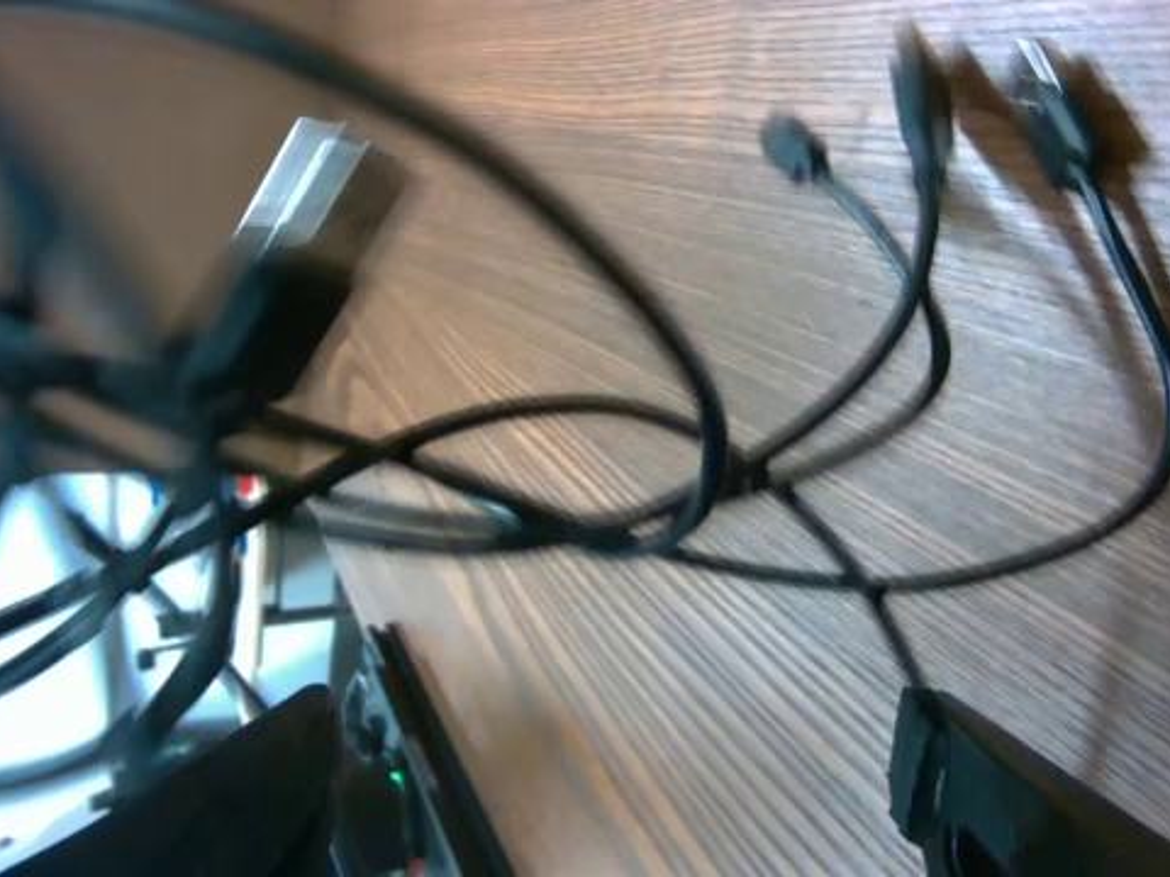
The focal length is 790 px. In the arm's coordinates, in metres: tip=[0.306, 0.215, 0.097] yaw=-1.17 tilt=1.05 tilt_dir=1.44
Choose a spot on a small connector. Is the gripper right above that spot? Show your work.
Small connector: at (1054, 120)
Where the gripper would land: (1094, 623)
Error right in the picture ≈ -0.004 m
Error up in the picture ≈ 0.101 m
Picture right, in the arm's axes = (cos(yaw), sin(yaw)) = (cos(-1.17), sin(-1.17)) = (0.390, -0.921)
Picture up, in the arm's axes = (-sin(yaw), cos(yaw)) = (0.921, 0.390)
Move = error right × picture right + error up × picture up = -0.004 × (0.390, -0.921) + 0.101 × (0.921, 0.390) = (0.091, 0.043) m
New position = tip + move = (0.306, 0.215) + (0.091, 0.043) = (0.397, 0.258) m
Length of the move = √(0.091² + 0.043²) = 0.101 m
Lined up (within 0.02 m)? 0.101 ≥ 0.02, so no
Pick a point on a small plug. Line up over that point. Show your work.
Small plug: at (922, 96)
Where the gripper would land: (1094, 623)
Error right in the picture ≈ -0.034 m
Error up in the picture ≈ 0.118 m
Picture right, in the arm's axes = (cos(yaw), sin(yaw)) = (cos(-1.17), sin(-1.17)) = (0.390, -0.921)
Picture up, in the arm's axes = (-sin(yaw), cos(yaw)) = (0.921, 0.390)
Move = error right × picture right + error up × picture up = -0.034 × (0.390, -0.921) + 0.118 × (0.921, 0.390) = (0.095, 0.077) m
New position = tip + move = (0.306, 0.215) + (0.095, 0.077) = (0.401, 0.292) m
Length of the move = √(0.095² + 0.077²) = 0.122 m
Lined up to begin with (within 0.02 m)? 0.122 ≥ 0.02, so no
